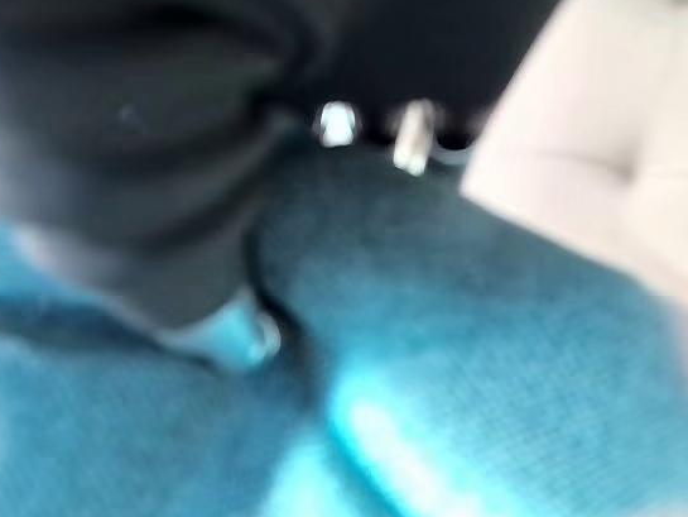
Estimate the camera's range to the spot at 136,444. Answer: 0.079 meters
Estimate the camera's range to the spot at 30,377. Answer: 0.082 meters
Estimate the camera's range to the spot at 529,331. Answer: 0.073 meters
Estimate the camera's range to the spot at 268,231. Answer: 0.086 meters
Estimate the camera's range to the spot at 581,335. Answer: 0.072 meters
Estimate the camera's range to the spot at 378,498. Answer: 0.075 meters
